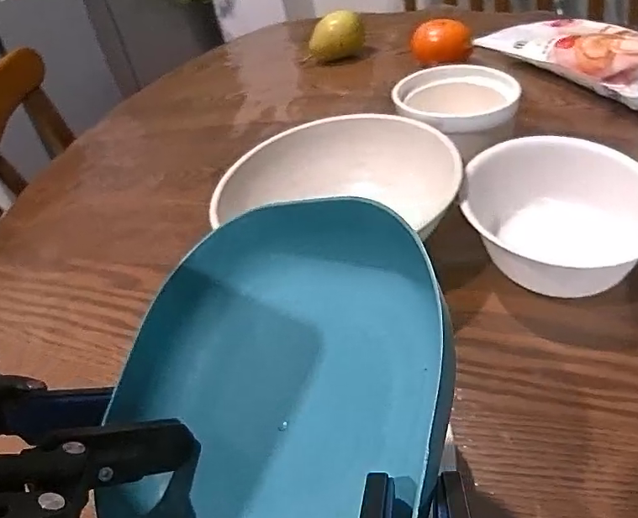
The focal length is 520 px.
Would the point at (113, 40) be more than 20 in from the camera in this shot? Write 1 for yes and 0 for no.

1

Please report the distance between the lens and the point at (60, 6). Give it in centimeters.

approximately 109.5 cm

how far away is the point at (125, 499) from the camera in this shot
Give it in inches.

approximately 6.1 in

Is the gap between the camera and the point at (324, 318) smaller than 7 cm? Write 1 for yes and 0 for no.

0

